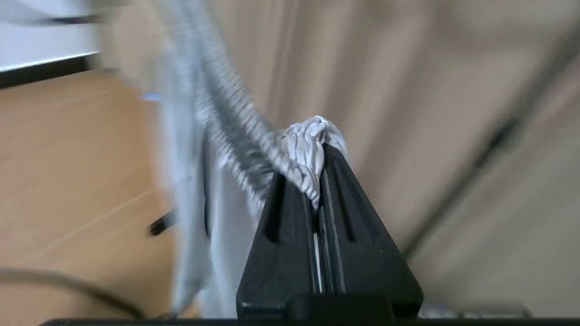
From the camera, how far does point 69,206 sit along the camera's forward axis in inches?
43.74

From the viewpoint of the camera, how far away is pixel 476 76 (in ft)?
1.983

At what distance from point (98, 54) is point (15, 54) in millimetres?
378

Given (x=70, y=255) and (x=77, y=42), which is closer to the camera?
(x=70, y=255)

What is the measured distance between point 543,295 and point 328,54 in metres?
0.848

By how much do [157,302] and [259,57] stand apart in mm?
815

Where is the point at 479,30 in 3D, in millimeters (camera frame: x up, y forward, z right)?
(263, 573, 376)

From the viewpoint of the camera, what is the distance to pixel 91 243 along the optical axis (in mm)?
1019

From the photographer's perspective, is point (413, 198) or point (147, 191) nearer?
point (413, 198)

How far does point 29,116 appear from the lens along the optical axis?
143.2cm

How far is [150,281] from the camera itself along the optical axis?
95.3 centimetres

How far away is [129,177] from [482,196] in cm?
127.4

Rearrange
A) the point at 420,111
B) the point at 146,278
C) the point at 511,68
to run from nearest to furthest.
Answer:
the point at 511,68
the point at 420,111
the point at 146,278

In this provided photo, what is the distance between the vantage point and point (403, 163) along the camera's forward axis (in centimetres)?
81.9

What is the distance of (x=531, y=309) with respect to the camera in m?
0.802

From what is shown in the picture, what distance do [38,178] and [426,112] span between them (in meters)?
1.441

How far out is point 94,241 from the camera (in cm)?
102.7

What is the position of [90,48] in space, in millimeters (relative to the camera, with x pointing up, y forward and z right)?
(700, 1763, -1202)

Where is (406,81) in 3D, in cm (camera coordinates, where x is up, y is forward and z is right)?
(19.7, 70.8, 28.4)

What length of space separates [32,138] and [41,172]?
0.251 m

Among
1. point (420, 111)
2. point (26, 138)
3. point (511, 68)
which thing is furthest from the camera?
point (26, 138)

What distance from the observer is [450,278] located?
0.908m

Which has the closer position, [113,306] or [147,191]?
[113,306]
